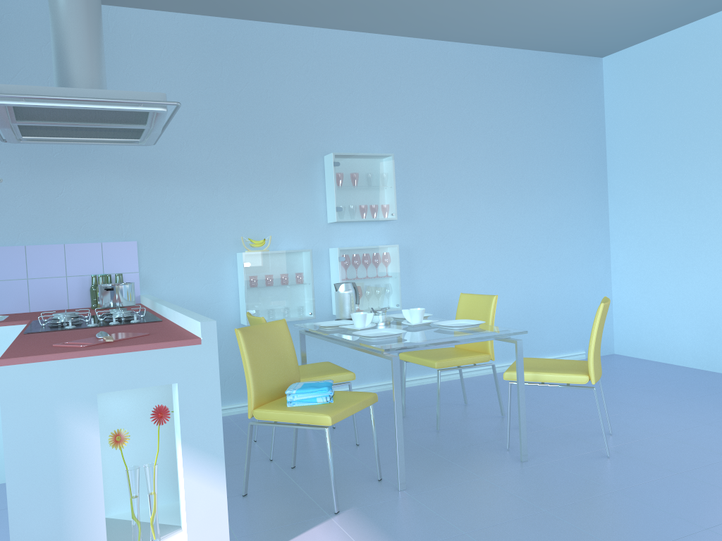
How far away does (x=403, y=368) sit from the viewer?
3.69 m

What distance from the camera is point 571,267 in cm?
512

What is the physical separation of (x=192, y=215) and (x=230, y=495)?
72.7 inches

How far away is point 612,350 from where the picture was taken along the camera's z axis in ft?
17.4

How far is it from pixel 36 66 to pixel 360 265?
2.22 m

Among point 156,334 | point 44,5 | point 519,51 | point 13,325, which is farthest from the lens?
point 519,51

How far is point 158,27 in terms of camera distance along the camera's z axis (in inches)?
148

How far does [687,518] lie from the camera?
7.17 feet

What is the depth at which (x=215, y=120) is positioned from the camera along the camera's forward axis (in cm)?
391

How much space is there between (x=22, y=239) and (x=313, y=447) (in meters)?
1.98

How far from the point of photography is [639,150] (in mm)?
4937

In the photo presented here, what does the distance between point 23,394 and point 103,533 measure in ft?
1.55

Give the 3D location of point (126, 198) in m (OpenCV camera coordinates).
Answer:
(-1.38, -0.43, 3.69)

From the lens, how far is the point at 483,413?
3681 mm

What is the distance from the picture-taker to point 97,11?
8.65ft

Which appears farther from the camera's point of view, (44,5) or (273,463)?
(44,5)

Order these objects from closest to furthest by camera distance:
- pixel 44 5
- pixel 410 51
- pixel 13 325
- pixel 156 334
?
pixel 156 334
pixel 13 325
pixel 44 5
pixel 410 51

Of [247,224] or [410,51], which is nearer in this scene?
[247,224]

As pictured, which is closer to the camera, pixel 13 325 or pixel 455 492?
pixel 455 492

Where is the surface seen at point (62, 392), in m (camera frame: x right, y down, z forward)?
(-0.85, 0.35, 1.78)

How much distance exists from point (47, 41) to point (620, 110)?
13.7 feet

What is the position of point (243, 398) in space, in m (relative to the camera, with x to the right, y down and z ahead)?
(-0.75, 0.82, 3.99)

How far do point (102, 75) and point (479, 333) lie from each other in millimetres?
1988
